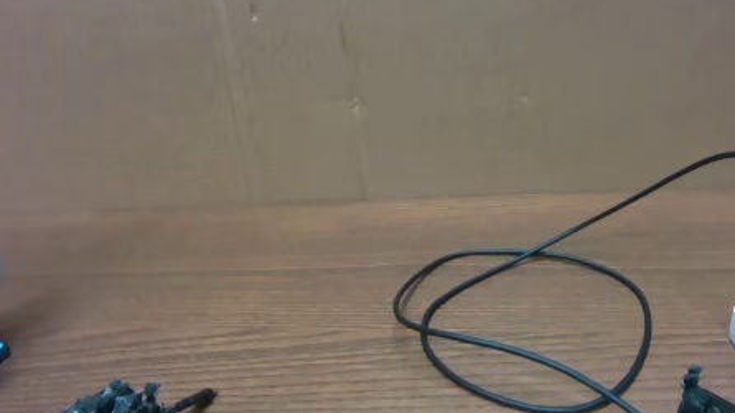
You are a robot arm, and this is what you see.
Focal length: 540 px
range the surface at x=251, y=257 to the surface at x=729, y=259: 453 mm
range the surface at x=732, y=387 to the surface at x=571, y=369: 100 mm
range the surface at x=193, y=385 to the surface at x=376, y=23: 404 mm
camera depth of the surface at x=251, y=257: 567 mm
